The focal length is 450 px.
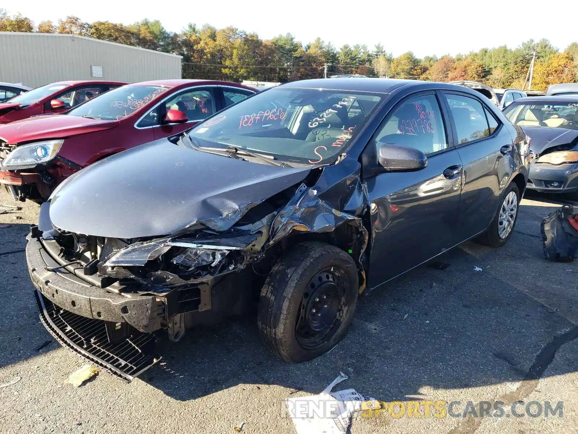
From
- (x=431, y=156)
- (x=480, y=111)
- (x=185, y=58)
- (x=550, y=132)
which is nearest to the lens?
(x=431, y=156)

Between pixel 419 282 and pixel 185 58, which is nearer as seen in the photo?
pixel 419 282

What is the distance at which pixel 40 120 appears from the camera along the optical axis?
5520mm

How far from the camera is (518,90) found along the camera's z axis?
16.4 metres

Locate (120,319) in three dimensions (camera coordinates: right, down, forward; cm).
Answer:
(-81, 49, 215)

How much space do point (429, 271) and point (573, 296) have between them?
1.20m

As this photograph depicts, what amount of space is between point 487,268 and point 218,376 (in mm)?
3008

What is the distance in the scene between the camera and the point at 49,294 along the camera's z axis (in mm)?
2396

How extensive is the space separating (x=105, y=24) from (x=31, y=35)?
120ft

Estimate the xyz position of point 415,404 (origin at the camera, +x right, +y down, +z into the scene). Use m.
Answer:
(0.70, 1.04, 2.49)

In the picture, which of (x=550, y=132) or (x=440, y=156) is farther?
(x=550, y=132)

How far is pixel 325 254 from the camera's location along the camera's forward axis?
2.63 meters

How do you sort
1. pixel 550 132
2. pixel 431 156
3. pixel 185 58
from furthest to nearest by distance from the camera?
pixel 185 58 > pixel 550 132 > pixel 431 156

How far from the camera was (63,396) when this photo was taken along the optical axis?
7.98 feet

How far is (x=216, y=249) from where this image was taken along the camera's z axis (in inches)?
86.5

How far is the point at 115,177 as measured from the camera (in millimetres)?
2764

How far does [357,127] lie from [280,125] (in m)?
0.65

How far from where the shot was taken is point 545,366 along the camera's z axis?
288 centimetres

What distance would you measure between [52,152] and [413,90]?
3.70 meters

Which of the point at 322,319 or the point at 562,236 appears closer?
the point at 322,319

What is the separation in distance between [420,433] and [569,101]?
784 cm

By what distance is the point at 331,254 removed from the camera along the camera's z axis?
8.73 feet

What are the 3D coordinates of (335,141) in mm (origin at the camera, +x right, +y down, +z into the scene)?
(311, -503, 3018)
